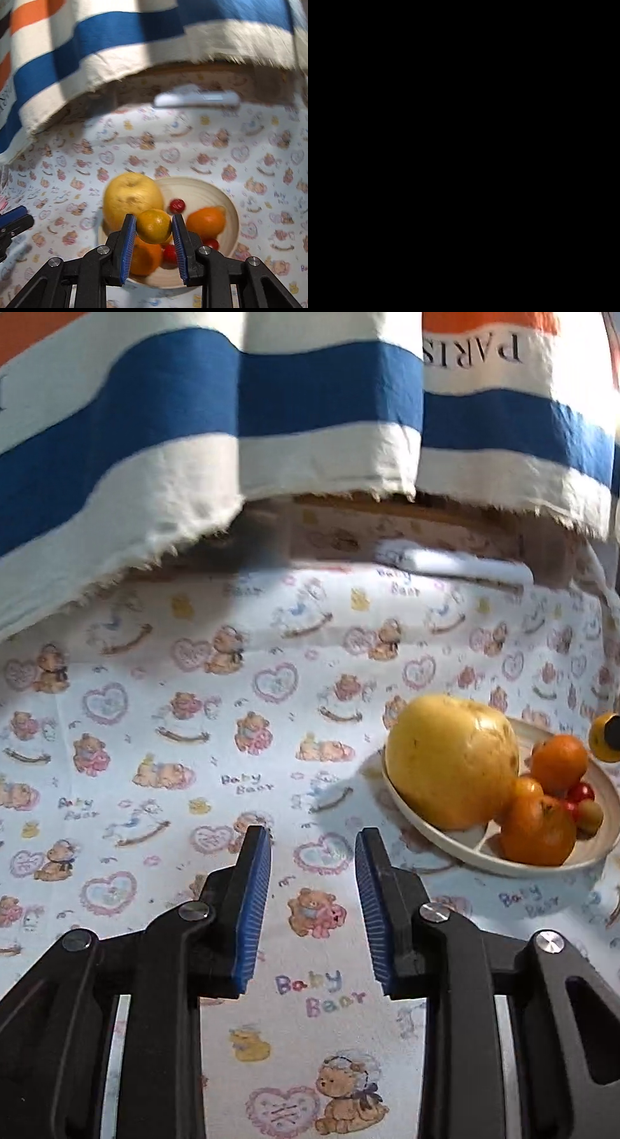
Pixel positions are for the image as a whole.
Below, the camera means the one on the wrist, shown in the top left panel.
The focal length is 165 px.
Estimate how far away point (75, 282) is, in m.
0.064
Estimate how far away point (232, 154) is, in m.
0.275
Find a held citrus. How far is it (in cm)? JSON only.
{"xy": [154, 226], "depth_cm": 11.9}
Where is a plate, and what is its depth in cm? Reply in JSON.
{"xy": [230, 210], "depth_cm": 21.7}
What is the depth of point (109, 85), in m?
0.287
